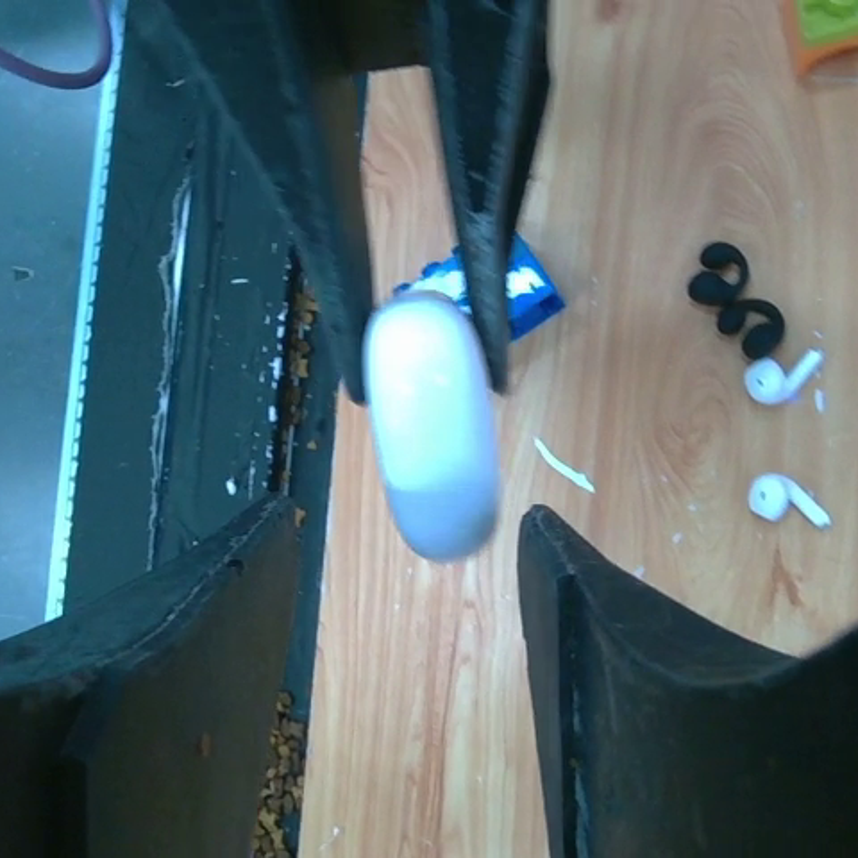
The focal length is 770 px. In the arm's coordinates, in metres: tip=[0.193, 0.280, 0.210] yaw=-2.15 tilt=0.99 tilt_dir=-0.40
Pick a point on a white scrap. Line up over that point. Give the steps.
White scrap: at (572, 474)
Going straight down, the gripper lands at: (405, 517)
Error right in the image ≈ 0.013 m
Error up in the image ≈ 0.012 m
Image right, in the arm's axes = (cos(yaw), sin(yaw)) = (cos(-2.15), sin(-2.15)) = (-0.547, -0.837)
Image up, in the arm's axes = (-sin(yaw), cos(yaw)) = (0.837, -0.547)
Move = error right × image right + error up × image up = 0.013 × (-0.547, -0.837) + 0.012 × (0.837, -0.547) = (0.003, -0.017) m
New position = tip + move = (0.193, 0.280) + (0.003, -0.017) = (0.196, 0.263) m
Distance to move = √(0.003² + (-0.017)²) = 0.017 m
Lined up before the move (within 0.02 m)? 0.017 < 0.02, so yes
